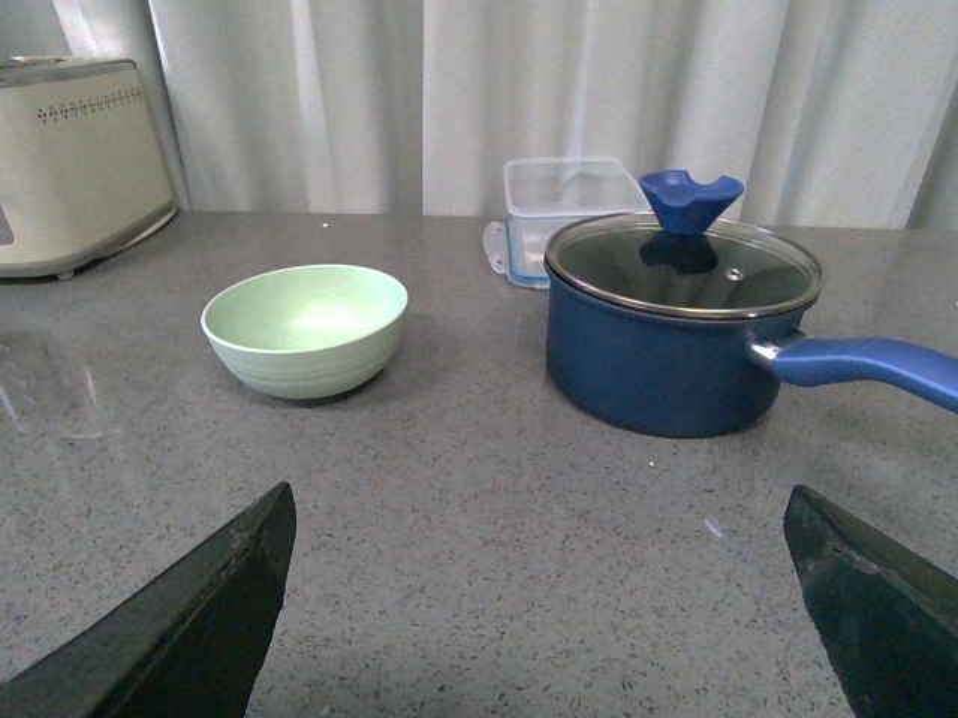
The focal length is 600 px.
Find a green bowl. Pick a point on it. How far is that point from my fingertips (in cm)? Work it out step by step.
Where the fingertips would meet: at (526, 500), depth ≈ 10.0 cm
Green bowl: at (301, 332), depth ≈ 44.6 cm
Ahead = object depth - fingertip depth = 44.6 - 10.0 = 34.6 cm
Right of the fingertips ≈ -14.1 cm
Down from the fingertips ≈ -4.8 cm
Straight-line distance = √(ahead² + right² + down²) = √(34.6² + (-14.1)² + (-4.8)²) = 37.7 cm
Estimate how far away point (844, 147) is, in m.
0.67
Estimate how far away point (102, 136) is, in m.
0.60
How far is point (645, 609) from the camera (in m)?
0.25
